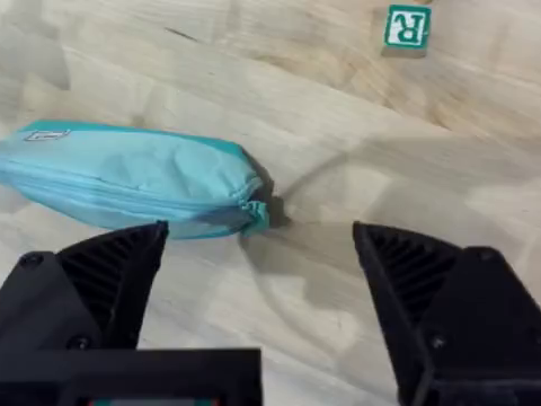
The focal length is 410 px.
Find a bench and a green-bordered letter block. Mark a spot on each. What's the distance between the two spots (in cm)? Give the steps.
Bench: pixel (522, 169), depth ≈ 31.4 cm
Green-bordered letter block: pixel (408, 26), depth ≈ 29.4 cm
Offset across the image ≈ 13.8 cm
Depth offset = 31.4 - 29.4 = 2.0 cm
Total distance = sqrt(offset across the image^2 + depth offset^2) = sqrt(13.8^2 + 2.0^2) = 13.9 cm
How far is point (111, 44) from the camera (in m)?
0.376
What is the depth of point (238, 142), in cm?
35.7
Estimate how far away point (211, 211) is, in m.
0.289
